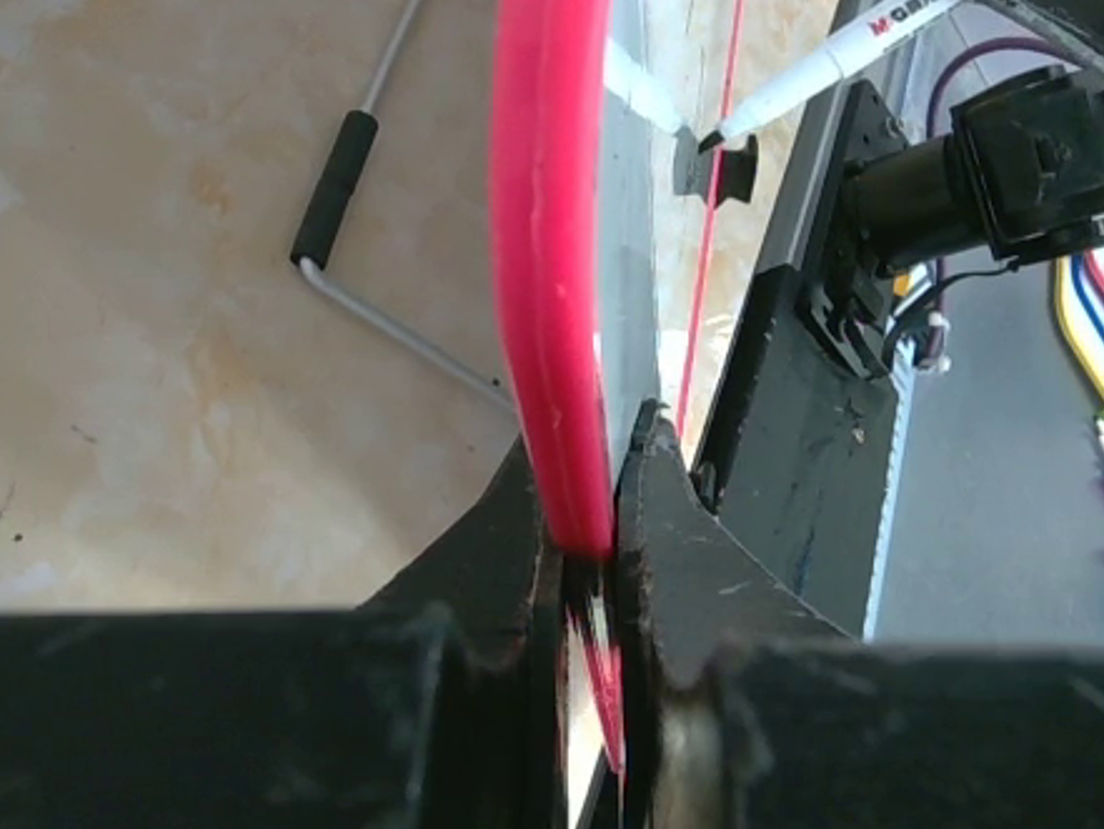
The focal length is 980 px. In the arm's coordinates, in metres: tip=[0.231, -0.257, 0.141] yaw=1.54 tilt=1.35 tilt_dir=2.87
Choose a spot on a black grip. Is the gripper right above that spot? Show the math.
Black grip: pixel (349, 159)
Spot straight below the gripper: (205, 535)
Offset right in the image ~ 0.026 m
Offset up in the image ~ 0.114 m
Image right, in the arm's axes = (cos(yaw), sin(yaw)) = (cos(1.54), sin(1.54)) = (0.031, 1.000)
Image up, in the arm's axes = (-sin(yaw), cos(yaw)) = (-1.000, 0.031)
Move = offset right * image right + offset up * image up = 0.026 * (0.031, 1.000) + 0.114 * (-1.000, 0.031) = (-0.113, 0.030) m
Target = tip + move = (0.231, -0.257) + (-0.113, 0.030) = (0.118, -0.227) m
Distance to move = sqrt((-0.113)**2 + 0.030**2) = 0.117 m
Lined up (within 0.02 m)? 0.117 >= 0.02, so no
